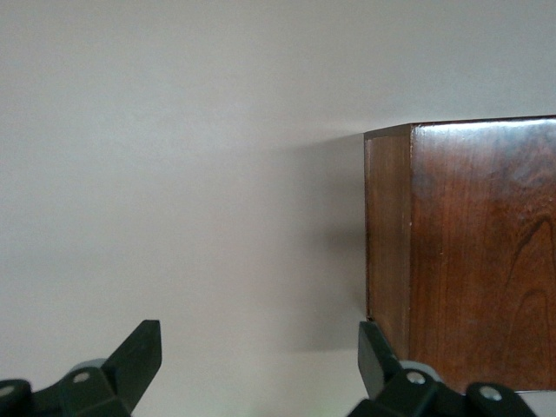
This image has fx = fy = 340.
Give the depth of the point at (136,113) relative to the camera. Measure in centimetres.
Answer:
57
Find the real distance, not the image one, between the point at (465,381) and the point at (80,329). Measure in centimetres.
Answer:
66
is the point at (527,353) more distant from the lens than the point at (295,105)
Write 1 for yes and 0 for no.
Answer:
0
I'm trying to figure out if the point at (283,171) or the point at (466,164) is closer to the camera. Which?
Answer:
point at (466,164)
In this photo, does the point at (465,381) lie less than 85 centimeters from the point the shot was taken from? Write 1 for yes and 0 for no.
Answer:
1
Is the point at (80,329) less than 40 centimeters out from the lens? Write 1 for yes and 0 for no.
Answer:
0
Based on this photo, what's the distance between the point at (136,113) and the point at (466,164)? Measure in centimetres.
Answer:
51
